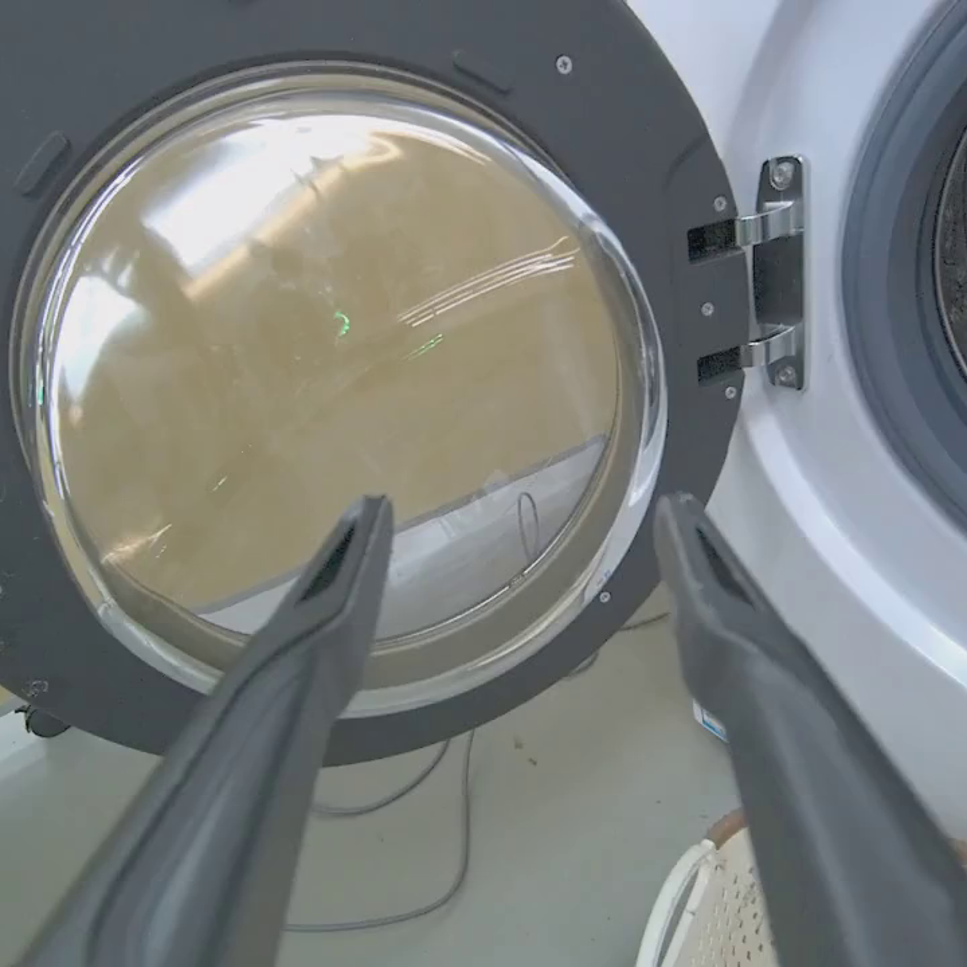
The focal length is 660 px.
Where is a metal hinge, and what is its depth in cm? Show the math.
Location: (768, 230)
Opposite edges: (770, 160), (770, 383)
Size in the image = 383 - 160 = 223 px
Real size: about 13.7 cm
Distance = focal length * real size / size in the image = 660 * 13.7 / 223 = 40.5 cm
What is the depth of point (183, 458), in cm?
30.7
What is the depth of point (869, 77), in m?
0.323
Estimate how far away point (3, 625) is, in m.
0.318
